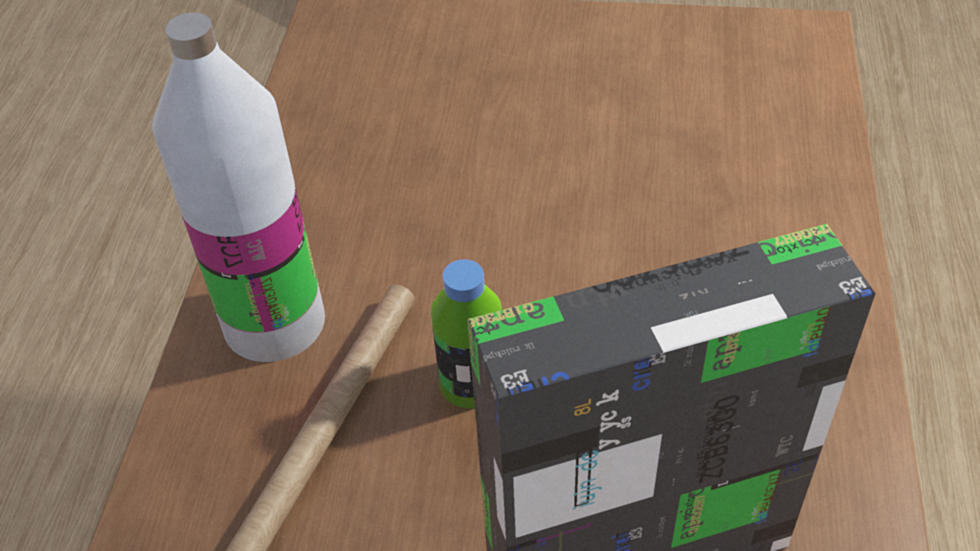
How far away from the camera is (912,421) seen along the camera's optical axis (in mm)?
1996

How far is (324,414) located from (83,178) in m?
1.807

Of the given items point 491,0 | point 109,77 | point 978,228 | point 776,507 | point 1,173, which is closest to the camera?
point 776,507

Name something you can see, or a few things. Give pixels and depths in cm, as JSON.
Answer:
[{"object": "bottle", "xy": [453, 329], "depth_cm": 83.8}]

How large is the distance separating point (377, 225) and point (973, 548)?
128.6cm

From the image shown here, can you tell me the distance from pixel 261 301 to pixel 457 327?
165 mm

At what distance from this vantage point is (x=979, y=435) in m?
1.973

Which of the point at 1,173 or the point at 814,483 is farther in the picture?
the point at 1,173

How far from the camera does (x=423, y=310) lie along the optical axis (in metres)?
0.978

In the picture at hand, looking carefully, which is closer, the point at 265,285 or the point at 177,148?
the point at 177,148

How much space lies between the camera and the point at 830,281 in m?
0.608

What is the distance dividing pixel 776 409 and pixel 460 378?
0.948ft

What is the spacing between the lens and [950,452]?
1.952m

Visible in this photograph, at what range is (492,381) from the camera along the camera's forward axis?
0.573 meters

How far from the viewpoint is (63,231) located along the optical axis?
2.380 m

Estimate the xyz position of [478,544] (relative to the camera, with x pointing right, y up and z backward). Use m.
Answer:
(-0.009, -0.198, -0.830)

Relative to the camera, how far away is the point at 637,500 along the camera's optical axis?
2.276 feet

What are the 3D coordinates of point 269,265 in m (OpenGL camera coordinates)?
(-0.169, 0.008, -0.863)
